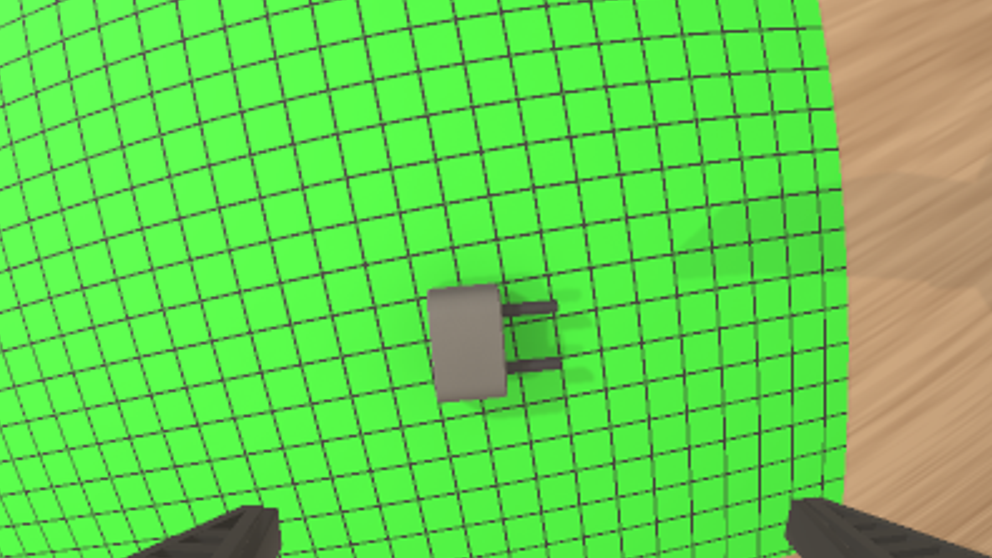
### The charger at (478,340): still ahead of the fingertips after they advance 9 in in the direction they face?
nope

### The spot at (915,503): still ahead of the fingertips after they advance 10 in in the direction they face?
nope

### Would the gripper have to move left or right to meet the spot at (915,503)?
From what I can see, right.

